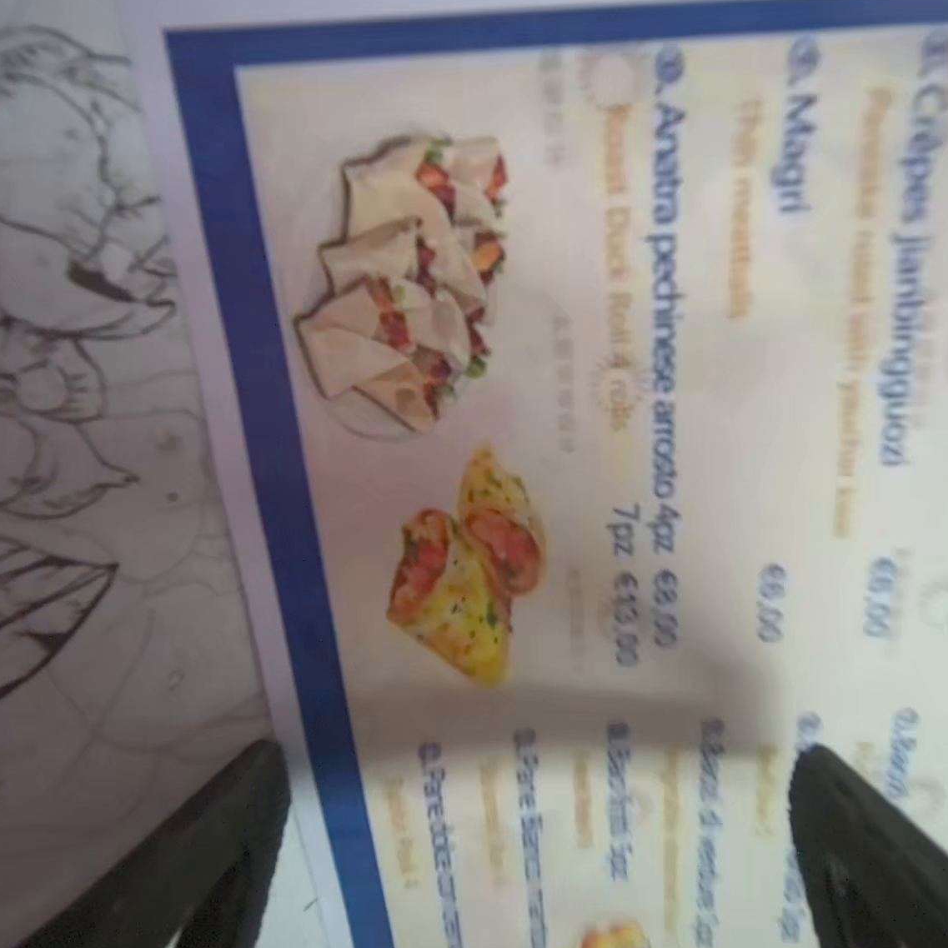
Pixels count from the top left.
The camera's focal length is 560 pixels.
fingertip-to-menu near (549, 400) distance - 6.0 cm
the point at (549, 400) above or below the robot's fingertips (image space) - above
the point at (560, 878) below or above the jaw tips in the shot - below
